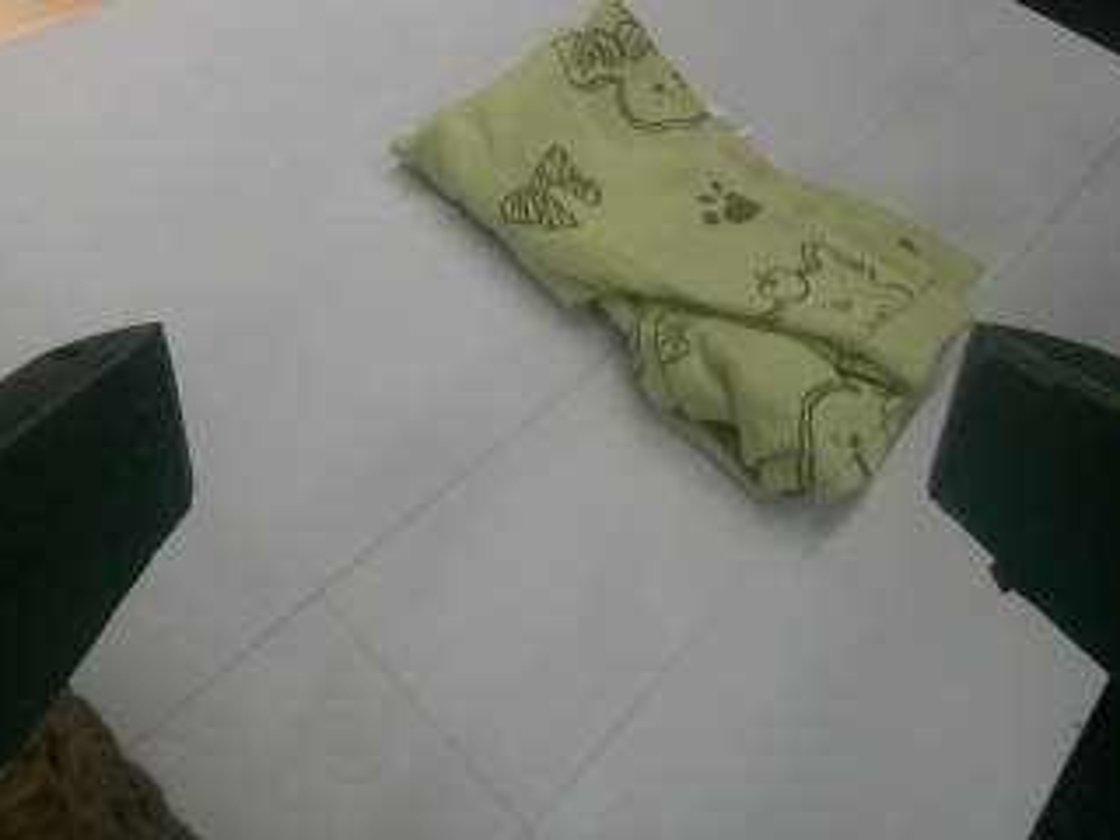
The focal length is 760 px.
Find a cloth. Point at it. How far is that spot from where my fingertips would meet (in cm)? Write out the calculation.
Where the fingertips would meet: at (541, 387), depth ~ 10.8 cm
Cloth: at (712, 278), depth ~ 28.1 cm
Ahead = object depth - fingertip depth = 28.1 - 10.8 = 17.3 cm
Right of the fingertips ~ 7.1 cm
Down from the fingertips ~ -4.8 cm
Distance = sqrt(ahead**2 + right**2 + down**2) = sqrt(17.3**2 + 7.1**2 + (-4.8)**2) = 19.3 cm
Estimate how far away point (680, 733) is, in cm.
22.8
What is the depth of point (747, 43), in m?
0.414
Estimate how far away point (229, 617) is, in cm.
22.8
